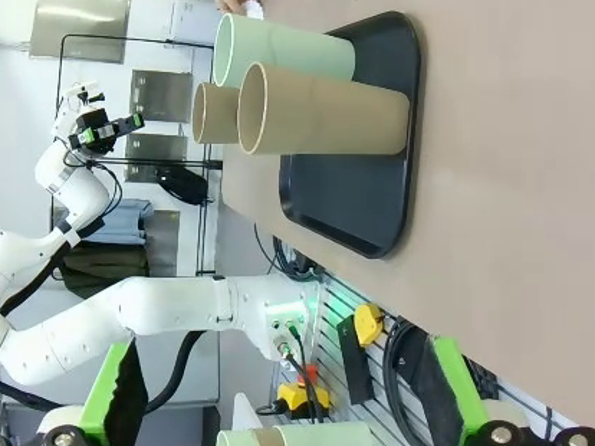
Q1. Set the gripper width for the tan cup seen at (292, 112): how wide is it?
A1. 6.9 cm

